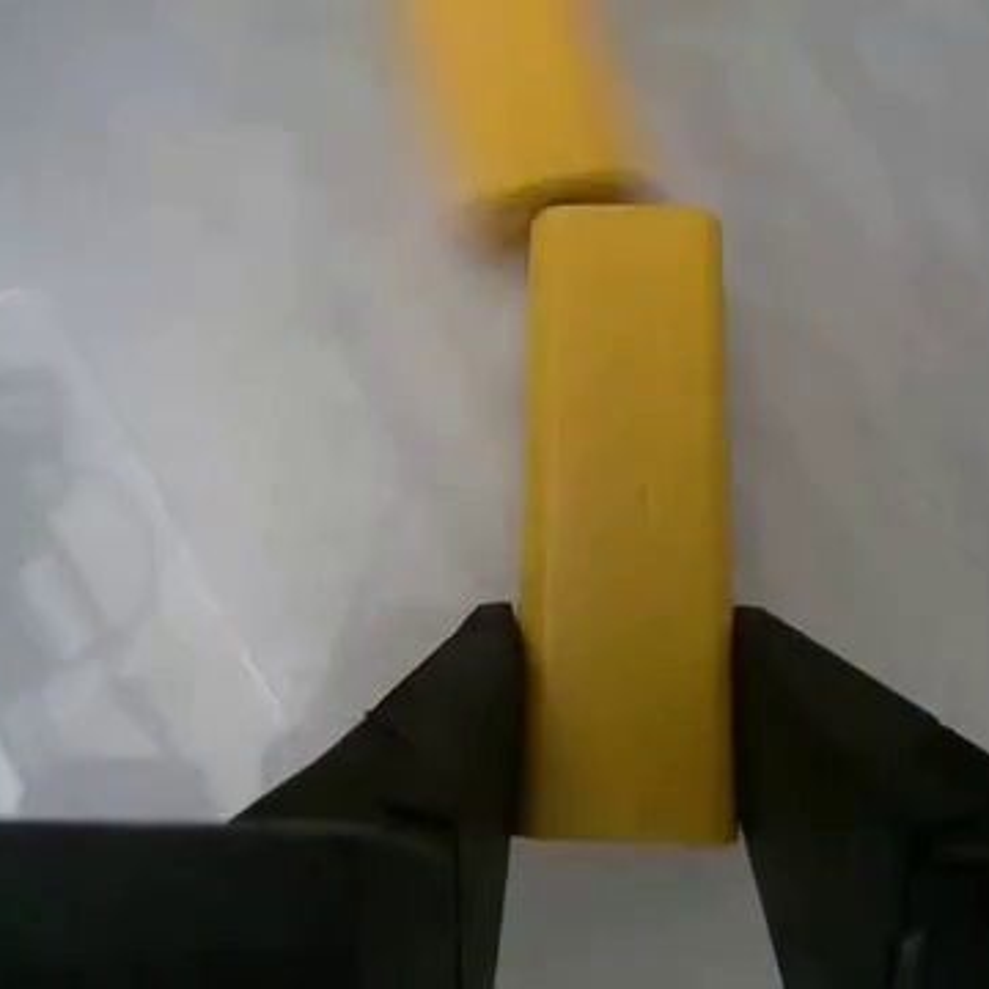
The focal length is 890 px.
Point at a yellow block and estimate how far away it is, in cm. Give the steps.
Position in the image: (627, 424)
Edge pixels: (622, 206), (630, 838)
Size in the image = √((630 - 622)² + (838 - 206)²) = 632 px
True size ≈ 7.3 cm
Distance = focal length · true size / size in the image = 890 · 7.3 / 632 = 10.3 cm
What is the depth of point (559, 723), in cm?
9.6
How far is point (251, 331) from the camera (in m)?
0.119
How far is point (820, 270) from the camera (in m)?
0.129
